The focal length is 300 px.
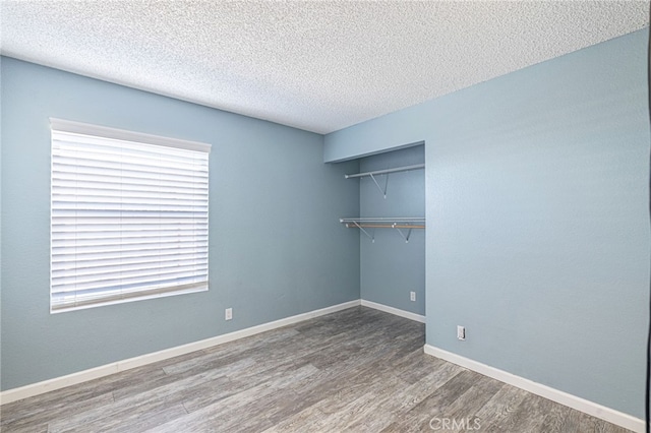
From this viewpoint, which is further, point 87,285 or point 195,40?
point 87,285

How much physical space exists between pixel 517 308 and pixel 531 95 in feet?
5.40

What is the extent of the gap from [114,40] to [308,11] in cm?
129

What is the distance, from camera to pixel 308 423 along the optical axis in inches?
76.2

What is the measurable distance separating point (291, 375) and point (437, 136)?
2.52 metres

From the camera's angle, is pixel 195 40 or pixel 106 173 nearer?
pixel 195 40

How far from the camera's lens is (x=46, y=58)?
2170mm

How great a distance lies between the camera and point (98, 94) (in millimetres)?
2496

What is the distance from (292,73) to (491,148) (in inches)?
68.9

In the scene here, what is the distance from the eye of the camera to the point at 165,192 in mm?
2861

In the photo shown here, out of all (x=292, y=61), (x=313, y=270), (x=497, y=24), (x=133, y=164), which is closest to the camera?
(x=497, y=24)

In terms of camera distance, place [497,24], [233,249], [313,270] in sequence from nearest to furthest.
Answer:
[497,24], [233,249], [313,270]

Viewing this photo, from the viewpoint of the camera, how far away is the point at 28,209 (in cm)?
221

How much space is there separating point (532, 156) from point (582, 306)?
3.66ft

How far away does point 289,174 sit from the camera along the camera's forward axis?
12.5 ft

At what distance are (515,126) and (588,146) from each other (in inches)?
19.7

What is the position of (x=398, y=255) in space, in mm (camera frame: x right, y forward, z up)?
(997, 4148, -537)

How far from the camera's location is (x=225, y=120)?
325 centimetres

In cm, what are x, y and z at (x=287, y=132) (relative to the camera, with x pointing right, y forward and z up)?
(-48, 378, 105)

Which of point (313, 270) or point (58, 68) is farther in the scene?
point (313, 270)

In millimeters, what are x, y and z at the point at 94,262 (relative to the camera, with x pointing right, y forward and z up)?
(-1896, 2480, -379)

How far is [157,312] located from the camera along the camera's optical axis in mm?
2783

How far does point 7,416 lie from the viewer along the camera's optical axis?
6.52ft
